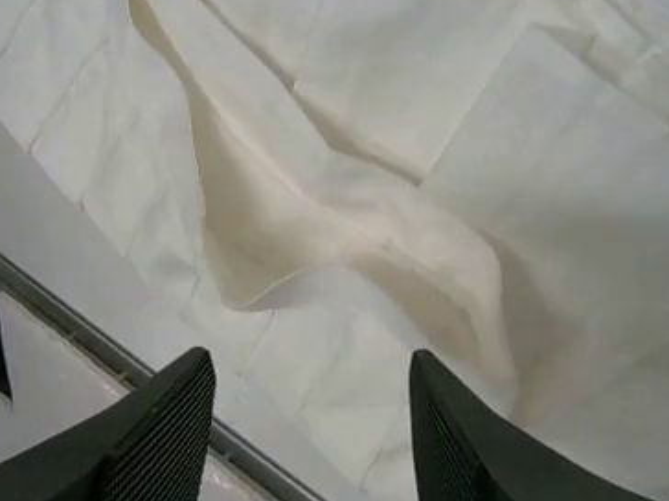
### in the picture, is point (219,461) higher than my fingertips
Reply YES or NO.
NO

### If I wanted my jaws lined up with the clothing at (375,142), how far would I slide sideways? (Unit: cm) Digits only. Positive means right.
+1.9

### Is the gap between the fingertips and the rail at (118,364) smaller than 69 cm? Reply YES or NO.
YES

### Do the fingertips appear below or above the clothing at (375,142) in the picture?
below

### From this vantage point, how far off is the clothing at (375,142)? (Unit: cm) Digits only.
26.5

